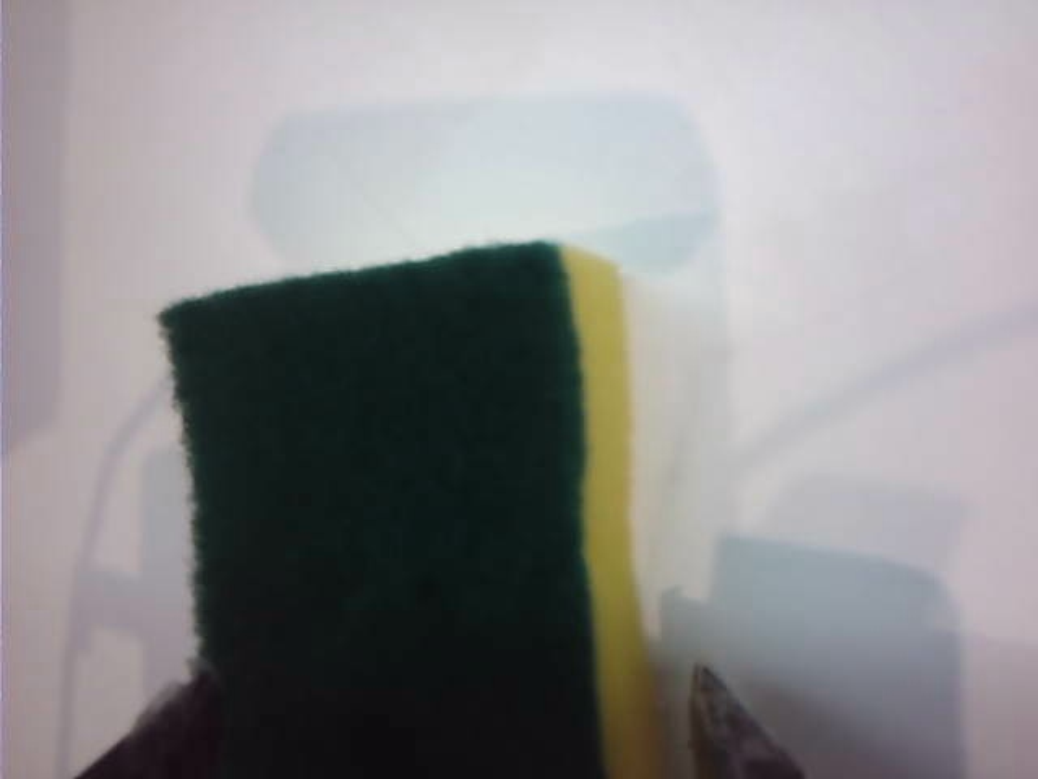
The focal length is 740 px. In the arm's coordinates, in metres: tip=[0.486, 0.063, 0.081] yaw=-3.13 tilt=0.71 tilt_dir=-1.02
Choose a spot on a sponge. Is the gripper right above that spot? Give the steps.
Sponge: pixel (388, 520)
Where the gripper would land: (514, 640)
Offset right in the image: about -0.020 m
Offset up in the image: about 0.017 m
Image right, in the arm's axes = (cos(yaw), sin(yaw)) = (cos(-3.13), sin(-3.13)) = (-1.000, -0.012)
Image up, in the arm's axes = (-sin(yaw), cos(yaw)) = (0.012, -1.000)
Move = offset right * image right + offset up * image up = -0.020 * (-1.000, -0.012) + 0.017 * (0.012, -1.000) = (0.020, -0.017) m
New position = tip + move = (0.486, 0.063) + (0.020, -0.017) = (0.506, 0.046) m
Length of the move = sqrt(0.020^2 + (-0.017)^2) = 0.026 m
Lined up (within 0.02 m)? 0.026 >= 0.02, so no
